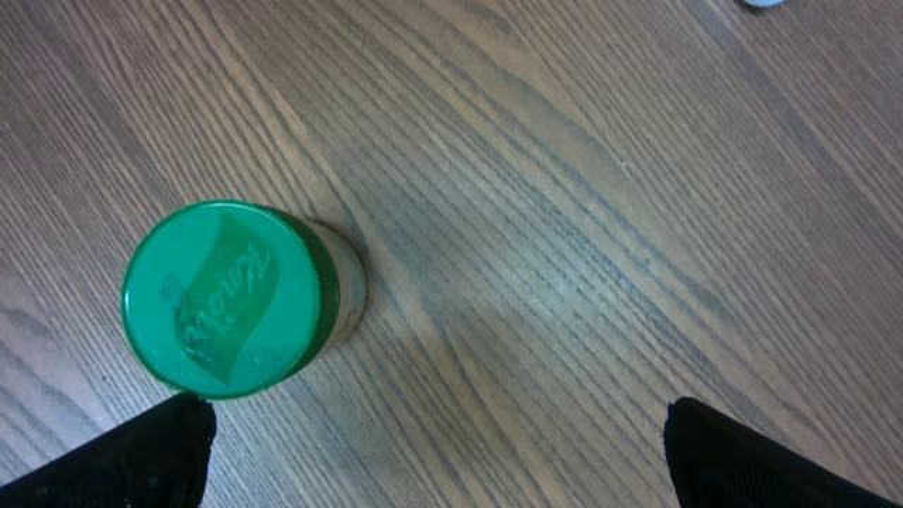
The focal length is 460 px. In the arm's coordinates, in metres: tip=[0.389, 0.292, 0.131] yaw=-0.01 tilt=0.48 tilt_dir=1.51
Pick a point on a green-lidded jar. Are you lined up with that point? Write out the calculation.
Green-lidded jar: pixel (246, 282)
Spot straight below the gripper: (441, 336)
Error right in the picture ≈ -0.063 m
Error up in the picture ≈ 0.027 m
Picture right, in the arm's axes = (cos(yaw), sin(yaw)) = (cos(-0.01), sin(-0.01)) = (1.000, -0.010)
Picture up, in the arm's axes = (-sin(yaw), cos(yaw)) = (0.010, 1.000)
Move = error right × picture right + error up × picture up = -0.063 × (1.000, -0.010) + 0.027 × (0.010, 1.000) = (-0.063, 0.028) m
Goal = tip + move = (0.389, 0.292) + (-0.063, 0.028) = (0.326, 0.320) m
Length of the move = √((-0.063)² + 0.028²) = 0.069 m
Lined up (within 0.02 m)? 0.069 ≥ 0.02, so no
